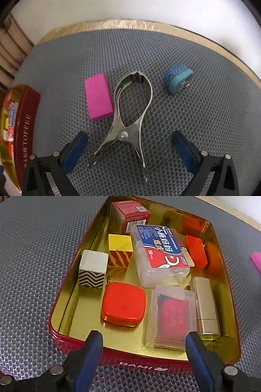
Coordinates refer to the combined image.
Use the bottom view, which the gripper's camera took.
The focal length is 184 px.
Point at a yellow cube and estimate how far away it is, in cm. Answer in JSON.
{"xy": [120, 249], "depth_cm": 23.2}
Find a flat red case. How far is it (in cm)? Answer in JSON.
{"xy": [123, 304], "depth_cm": 20.7}
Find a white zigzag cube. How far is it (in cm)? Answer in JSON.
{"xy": [93, 270], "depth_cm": 19.8}
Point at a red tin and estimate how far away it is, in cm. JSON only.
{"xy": [146, 364], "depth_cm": 15.8}
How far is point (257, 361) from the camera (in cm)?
21.9
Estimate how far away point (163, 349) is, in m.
0.205
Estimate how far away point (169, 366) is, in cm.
15.6
